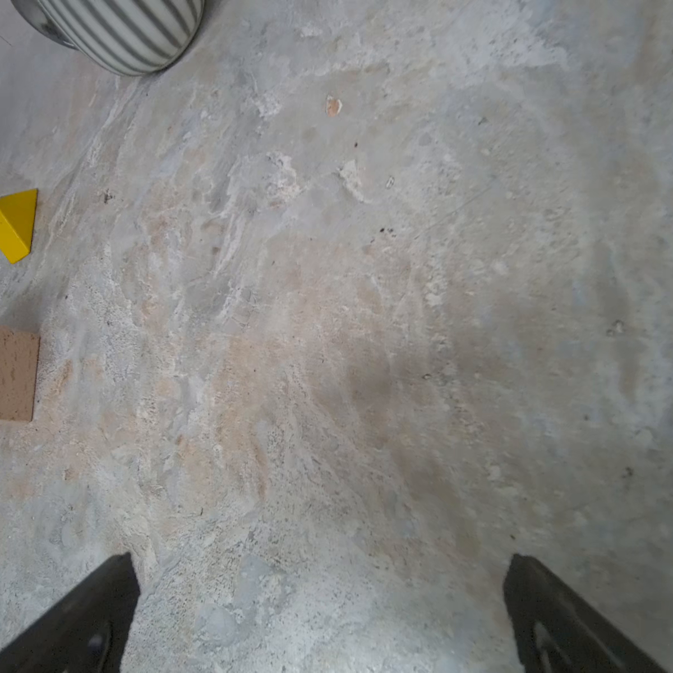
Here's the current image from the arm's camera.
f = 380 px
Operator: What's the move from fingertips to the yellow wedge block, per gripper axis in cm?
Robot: Left by 24.0 centimetres, up by 5.1 centimetres and forward by 25.5 centimetres
